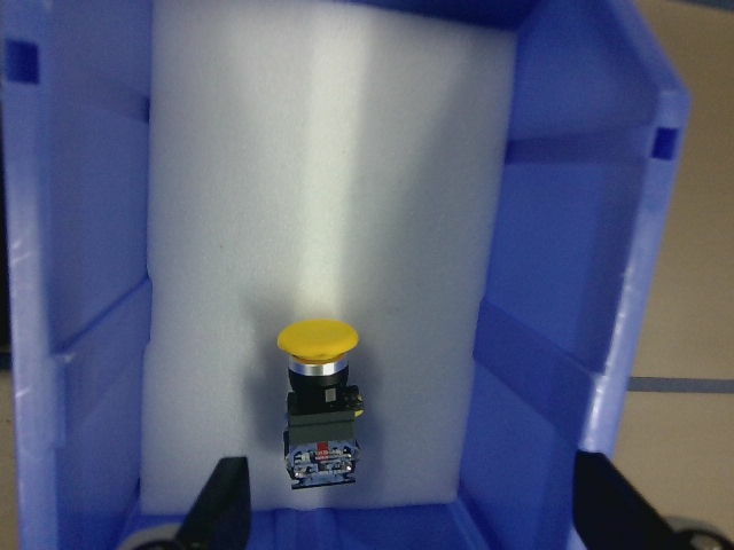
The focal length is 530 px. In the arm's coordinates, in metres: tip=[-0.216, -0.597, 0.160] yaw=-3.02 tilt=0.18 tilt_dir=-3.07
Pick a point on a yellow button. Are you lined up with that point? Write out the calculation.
Yellow button: pixel (322, 340)
Where the gripper would land: (349, 355)
Error right in the image ~ -0.016 m
Error up in the image ~ 0.016 m
Image right, in the arm's axes = (cos(yaw), sin(yaw)) = (cos(-3.02), sin(-3.02)) = (-0.993, -0.121)
Image up, in the arm's axes = (-sin(yaw), cos(yaw)) = (0.121, -0.993)
Move = error right * image right + error up * image up = -0.016 * (-0.993, -0.121) + 0.016 * (0.121, -0.993) = (0.018, -0.014) m
Target = tip + move = (-0.216, -0.597) + (0.018, -0.014) = (-0.198, -0.611) m
Length of the move = sqrt(0.018**2 + (-0.014)**2) = 0.023 m
Lined up (within 0.02 m)? 0.023 >= 0.02, so no
